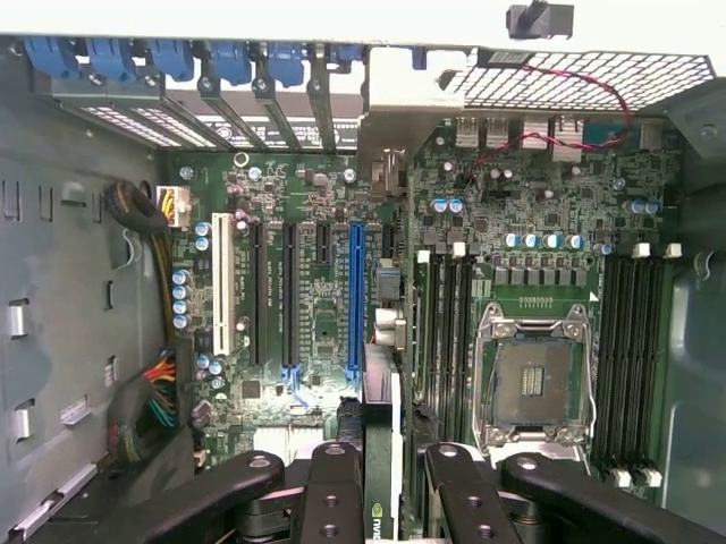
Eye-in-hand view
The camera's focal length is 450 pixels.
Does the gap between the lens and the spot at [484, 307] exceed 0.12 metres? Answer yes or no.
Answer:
yes
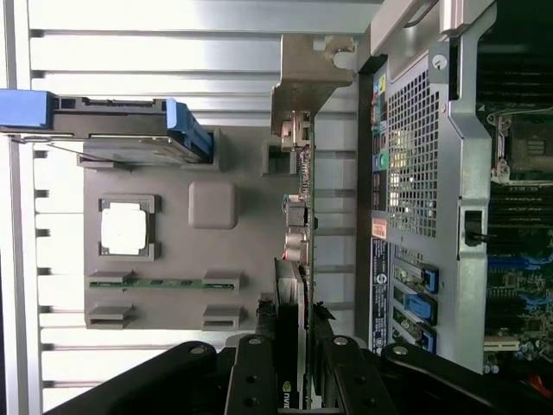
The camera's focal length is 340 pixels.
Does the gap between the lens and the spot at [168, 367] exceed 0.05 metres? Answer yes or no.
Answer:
yes
